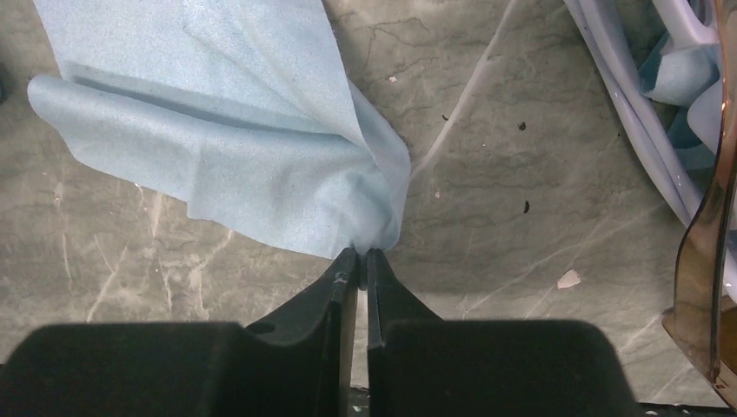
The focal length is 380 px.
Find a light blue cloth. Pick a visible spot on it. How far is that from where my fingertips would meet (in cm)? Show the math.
Where the fingertips would meet: pixel (360, 254), depth ≈ 14.9 cm
Light blue cloth: pixel (206, 104), depth ≈ 12.7 cm
Forward = object depth - fingertip depth = 12.7 - 14.9 = -2.2 cm
Right of the fingertips ≈ -5.1 cm
Down from the fingertips ≈ -5.3 cm
Total distance = sqrt(forward^2 + right^2 + down^2) = sqrt((-2.2)^2 + (-5.1)^2 + (-5.3)^2) = 7.7 cm
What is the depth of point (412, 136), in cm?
13.1
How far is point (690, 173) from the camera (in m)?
0.120
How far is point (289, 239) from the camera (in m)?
0.146
